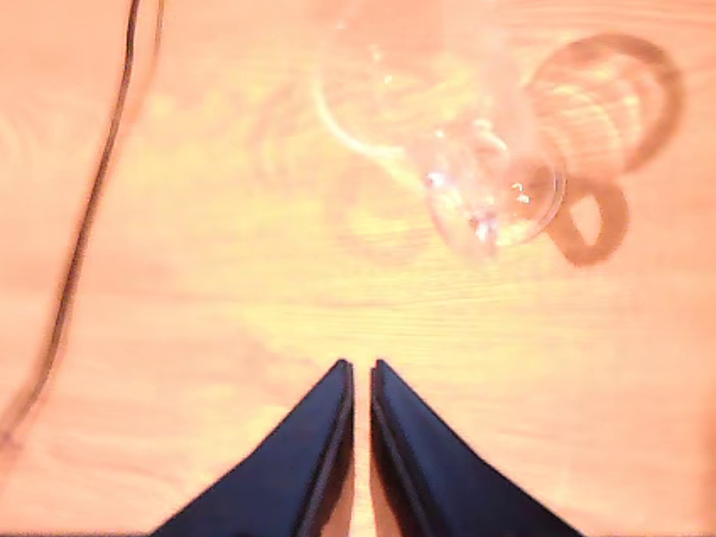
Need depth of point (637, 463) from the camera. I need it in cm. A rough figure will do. The depth is 29cm.
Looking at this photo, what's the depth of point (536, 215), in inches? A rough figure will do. Depth: 13in.
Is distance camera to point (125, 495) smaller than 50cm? Yes
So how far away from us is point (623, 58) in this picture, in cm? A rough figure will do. About 33cm from the camera.
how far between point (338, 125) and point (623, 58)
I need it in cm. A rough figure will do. Just about 14cm.
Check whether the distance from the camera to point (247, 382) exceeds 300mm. Yes
